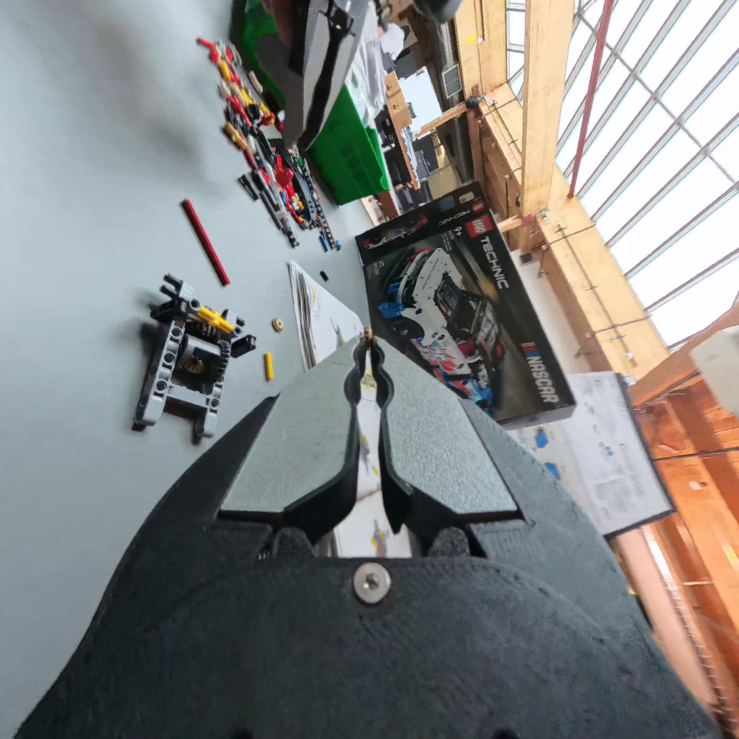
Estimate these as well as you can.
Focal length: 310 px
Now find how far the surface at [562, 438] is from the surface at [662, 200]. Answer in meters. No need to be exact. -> 6.71 meters
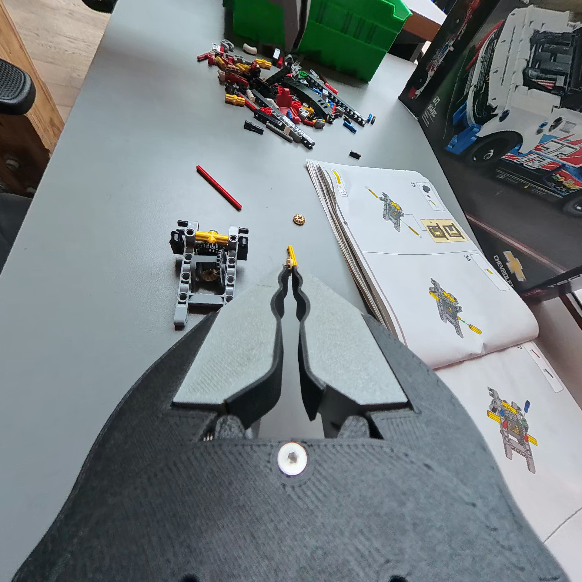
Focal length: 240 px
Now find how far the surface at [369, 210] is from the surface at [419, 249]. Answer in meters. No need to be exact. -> 0.07 meters
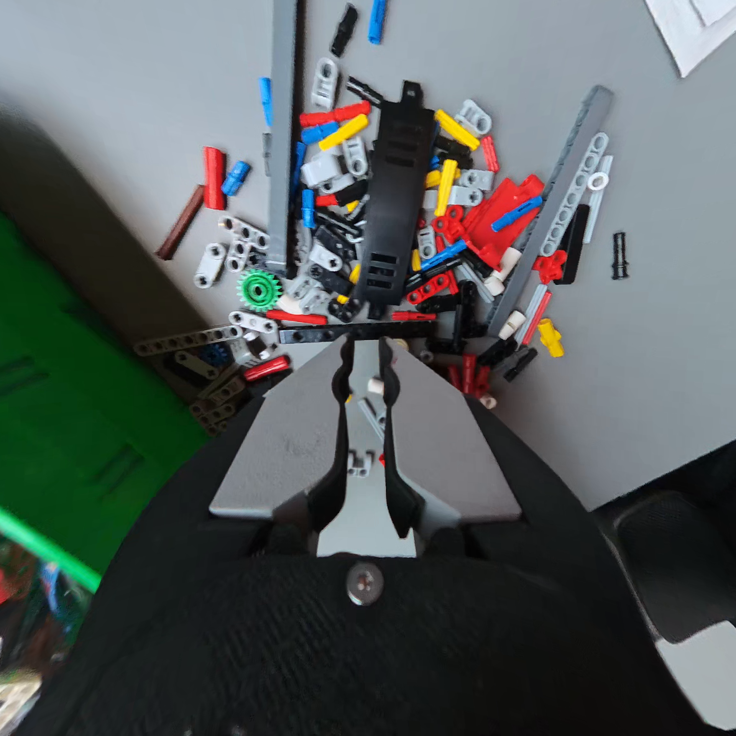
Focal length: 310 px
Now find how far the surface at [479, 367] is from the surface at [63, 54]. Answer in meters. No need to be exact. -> 0.24 meters
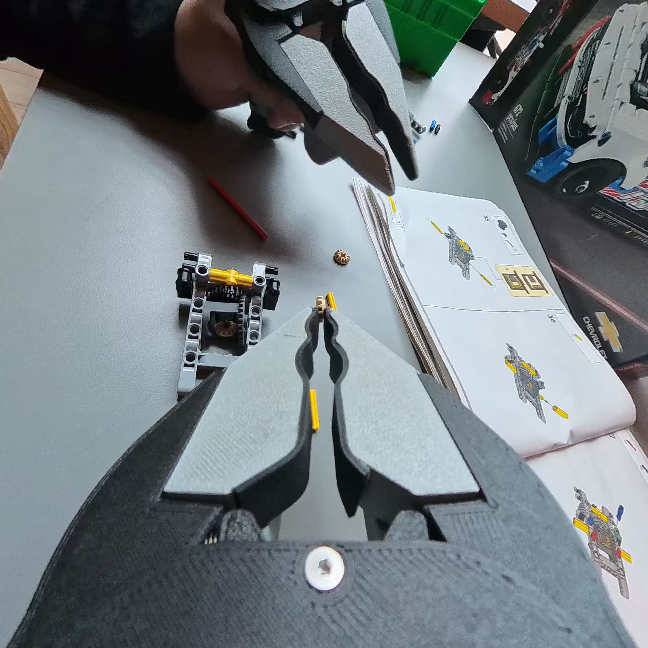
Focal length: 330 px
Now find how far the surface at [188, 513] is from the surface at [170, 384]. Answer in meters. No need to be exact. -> 0.13 meters
